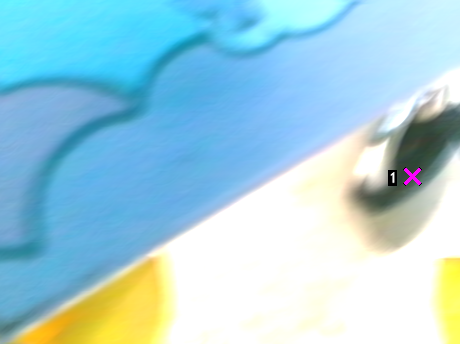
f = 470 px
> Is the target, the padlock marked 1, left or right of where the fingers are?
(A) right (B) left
A
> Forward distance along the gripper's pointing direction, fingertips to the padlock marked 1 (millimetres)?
16 mm
